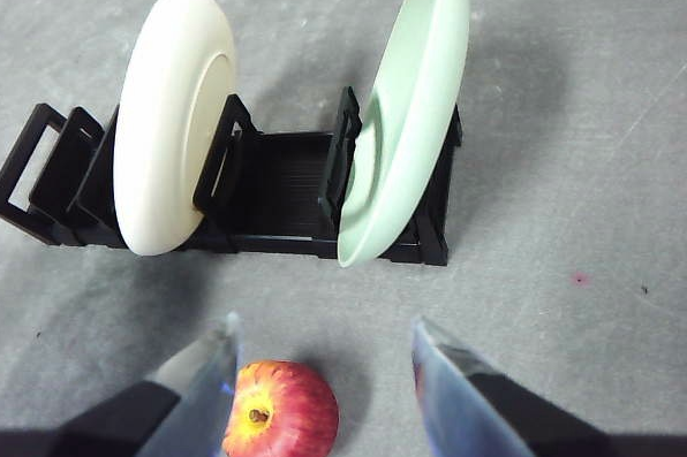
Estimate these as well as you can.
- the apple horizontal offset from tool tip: 2.6 centimetres to the left
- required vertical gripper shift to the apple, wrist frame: 13.9 centimetres down
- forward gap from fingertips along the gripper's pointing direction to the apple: 12.7 centimetres
